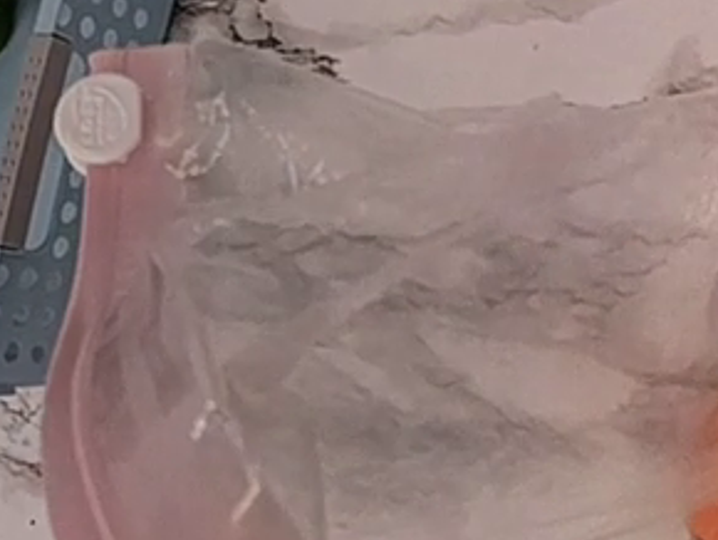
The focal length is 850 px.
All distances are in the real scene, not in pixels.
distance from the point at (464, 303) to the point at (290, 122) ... 9.9 cm
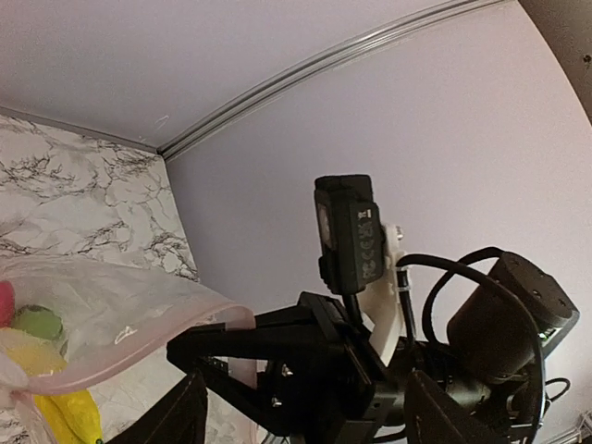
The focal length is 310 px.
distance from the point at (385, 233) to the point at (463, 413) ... 8.5 cm
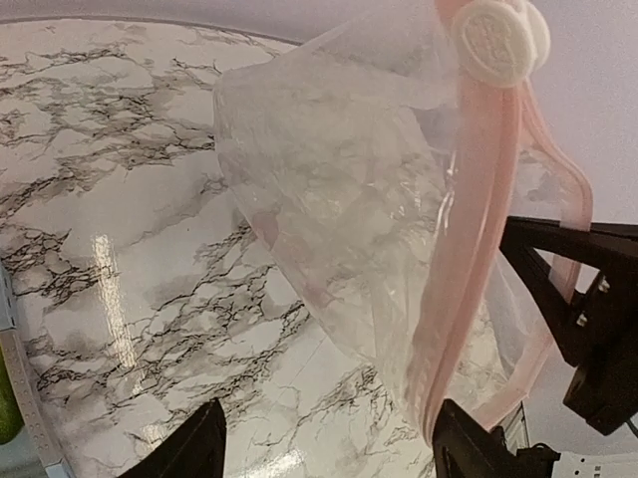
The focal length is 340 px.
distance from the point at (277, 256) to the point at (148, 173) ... 15.5 cm
